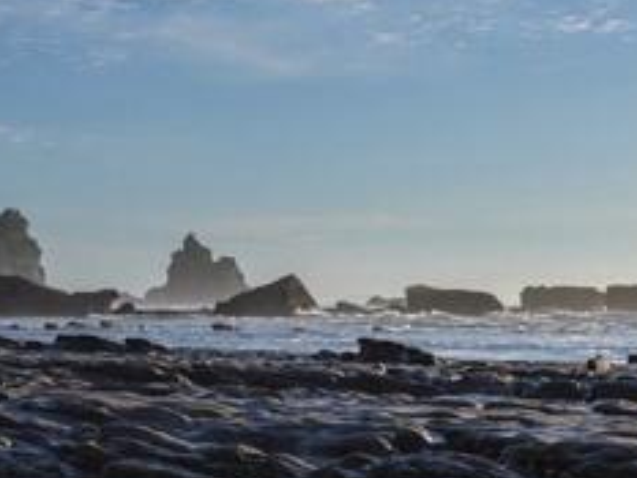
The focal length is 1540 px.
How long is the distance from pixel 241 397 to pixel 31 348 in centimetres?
2358

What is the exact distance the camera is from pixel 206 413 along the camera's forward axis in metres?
22.2

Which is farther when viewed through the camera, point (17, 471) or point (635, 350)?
point (635, 350)

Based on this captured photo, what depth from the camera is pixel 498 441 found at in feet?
62.9

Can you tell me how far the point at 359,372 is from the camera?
35.3 m

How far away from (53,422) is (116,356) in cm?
2189

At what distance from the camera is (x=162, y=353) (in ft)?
155

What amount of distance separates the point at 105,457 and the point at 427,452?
3.85 m

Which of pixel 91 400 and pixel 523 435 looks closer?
pixel 523 435

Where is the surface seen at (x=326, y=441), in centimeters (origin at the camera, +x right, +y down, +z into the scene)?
(10, 256, 1944)

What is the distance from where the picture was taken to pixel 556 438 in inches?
700

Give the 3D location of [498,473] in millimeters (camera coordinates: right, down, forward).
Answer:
(1899, 2483, 16300)

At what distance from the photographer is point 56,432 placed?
778 inches

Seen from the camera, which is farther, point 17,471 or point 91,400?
point 91,400

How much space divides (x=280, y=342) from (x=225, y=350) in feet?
51.6

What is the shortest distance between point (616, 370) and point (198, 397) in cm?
1894

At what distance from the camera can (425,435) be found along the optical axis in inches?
777

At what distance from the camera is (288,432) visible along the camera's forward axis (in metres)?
20.1

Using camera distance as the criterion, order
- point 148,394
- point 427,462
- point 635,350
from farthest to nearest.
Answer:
point 635,350 → point 148,394 → point 427,462

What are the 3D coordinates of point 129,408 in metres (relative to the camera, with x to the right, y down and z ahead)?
(-2.73, 2.45, 22.10)

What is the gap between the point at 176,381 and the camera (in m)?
31.5

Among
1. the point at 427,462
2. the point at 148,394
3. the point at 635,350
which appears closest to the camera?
the point at 427,462

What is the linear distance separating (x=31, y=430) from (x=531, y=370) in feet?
76.6
